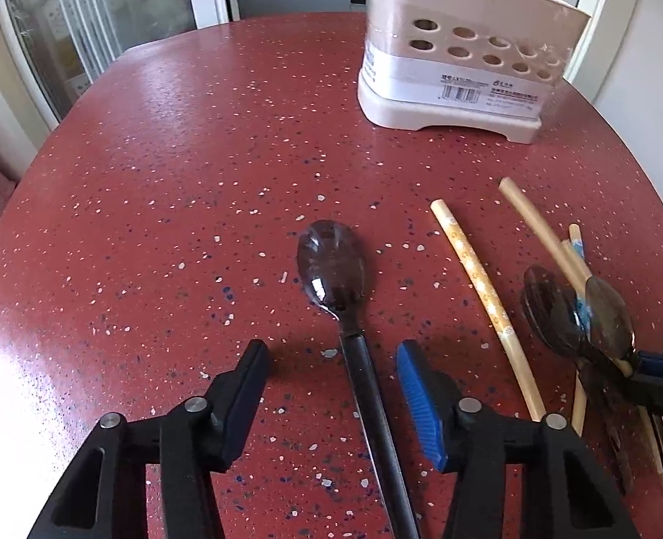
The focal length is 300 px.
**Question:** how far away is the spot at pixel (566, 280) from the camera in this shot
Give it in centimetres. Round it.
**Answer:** The depth is 14 cm.

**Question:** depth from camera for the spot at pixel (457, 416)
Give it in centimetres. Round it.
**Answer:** 7 cm from the camera.

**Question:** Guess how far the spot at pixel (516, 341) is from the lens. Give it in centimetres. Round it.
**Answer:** It's about 11 cm away.

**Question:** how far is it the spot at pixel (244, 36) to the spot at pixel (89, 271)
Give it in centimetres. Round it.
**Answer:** I'd say 36 cm.

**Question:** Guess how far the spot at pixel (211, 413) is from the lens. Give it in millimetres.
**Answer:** 72 mm.

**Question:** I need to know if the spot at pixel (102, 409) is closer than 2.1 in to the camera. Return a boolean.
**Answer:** false

